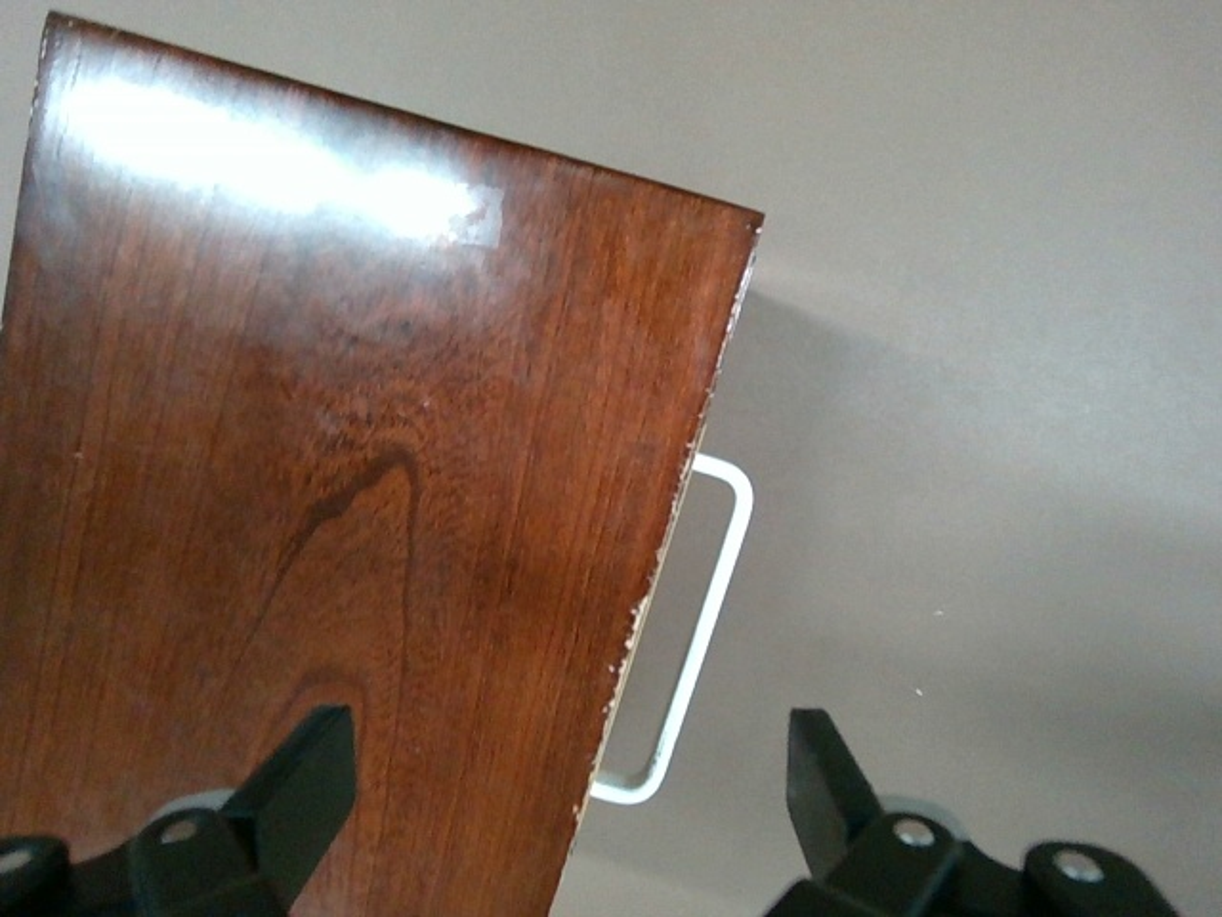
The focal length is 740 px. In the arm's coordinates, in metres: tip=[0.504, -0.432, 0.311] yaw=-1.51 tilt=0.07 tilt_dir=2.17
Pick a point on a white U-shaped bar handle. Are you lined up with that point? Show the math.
White U-shaped bar handle: pixel (625, 793)
Spot straight below the gripper: (606, 600)
Offset right in the picture: about 0.002 m
Offset up in the picture: about -0.109 m
Picture right, in the arm's axes = (cos(yaw), sin(yaw)) = (cos(-1.51), sin(-1.51)) = (0.061, -0.998)
Picture up, in the arm's axes = (-sin(yaw), cos(yaw)) = (0.998, 0.061)
Move = offset right * picture right + offset up * picture up = 0.002 * (0.061, -0.998) + (-0.109) * (0.998, 0.061) = (-0.109, -0.009) m
New position = tip + move = (0.504, -0.432) + (-0.109, -0.009) = (0.395, -0.441) m
Distance to move = sqrt((-0.109)^2 + (-0.009)^2) = 0.109 m
Lined up (within 0.02 m)? 0.109 >= 0.02, so no
